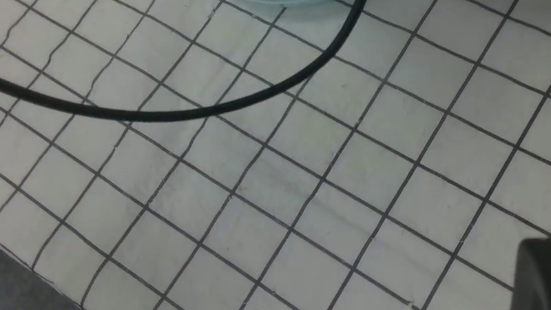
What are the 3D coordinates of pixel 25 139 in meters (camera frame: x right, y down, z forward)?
(-0.189, -0.012, 0.487)

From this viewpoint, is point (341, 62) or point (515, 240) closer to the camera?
point (515, 240)

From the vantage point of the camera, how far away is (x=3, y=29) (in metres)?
0.53

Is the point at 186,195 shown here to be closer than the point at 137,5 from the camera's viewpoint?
Yes

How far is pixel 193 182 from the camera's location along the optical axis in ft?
1.44

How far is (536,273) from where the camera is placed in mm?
96

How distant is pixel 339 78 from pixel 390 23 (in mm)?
54

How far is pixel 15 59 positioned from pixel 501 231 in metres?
0.39

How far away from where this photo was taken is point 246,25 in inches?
18.39

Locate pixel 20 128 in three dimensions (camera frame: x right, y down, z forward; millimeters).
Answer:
(-194, -21, 491)

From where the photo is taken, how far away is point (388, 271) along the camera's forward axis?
0.38 m

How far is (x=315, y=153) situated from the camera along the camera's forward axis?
1.379 feet

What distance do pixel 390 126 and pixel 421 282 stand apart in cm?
10.4

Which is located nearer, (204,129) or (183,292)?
(183,292)

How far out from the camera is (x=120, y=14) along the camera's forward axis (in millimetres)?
501

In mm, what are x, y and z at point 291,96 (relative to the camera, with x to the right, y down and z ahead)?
(11, -42, 438)

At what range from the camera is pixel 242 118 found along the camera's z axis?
443 mm

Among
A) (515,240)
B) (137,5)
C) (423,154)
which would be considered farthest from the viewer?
(137,5)

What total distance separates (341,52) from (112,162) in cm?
18.3

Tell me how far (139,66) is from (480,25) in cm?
25.2

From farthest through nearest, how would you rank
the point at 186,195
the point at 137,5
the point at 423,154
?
1. the point at 137,5
2. the point at 186,195
3. the point at 423,154

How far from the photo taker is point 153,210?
439 millimetres

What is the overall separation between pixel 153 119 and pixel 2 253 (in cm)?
14.8
